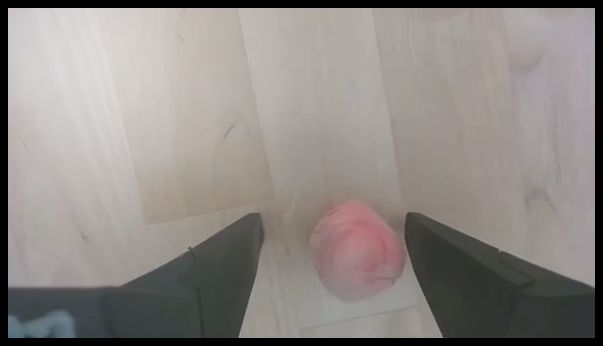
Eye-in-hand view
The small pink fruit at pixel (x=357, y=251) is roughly 30 mm across.
